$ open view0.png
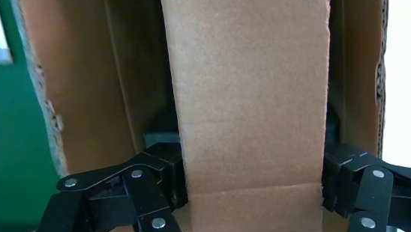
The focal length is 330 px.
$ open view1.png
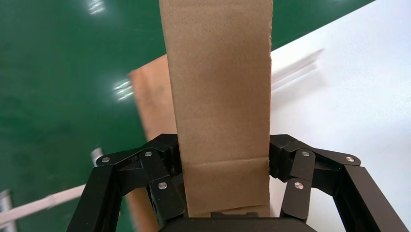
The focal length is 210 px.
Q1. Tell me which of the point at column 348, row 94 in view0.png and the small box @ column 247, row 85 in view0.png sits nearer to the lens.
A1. the small box @ column 247, row 85 in view0.png

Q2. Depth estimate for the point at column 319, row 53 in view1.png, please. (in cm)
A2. 56 cm

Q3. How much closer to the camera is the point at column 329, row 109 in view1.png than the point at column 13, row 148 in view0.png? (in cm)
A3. 79 cm

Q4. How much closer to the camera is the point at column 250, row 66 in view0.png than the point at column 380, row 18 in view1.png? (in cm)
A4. 41 cm

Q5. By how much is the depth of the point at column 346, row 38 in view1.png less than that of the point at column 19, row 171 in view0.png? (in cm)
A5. 85 cm

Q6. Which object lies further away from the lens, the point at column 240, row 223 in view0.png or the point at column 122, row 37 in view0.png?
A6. the point at column 122, row 37 in view0.png

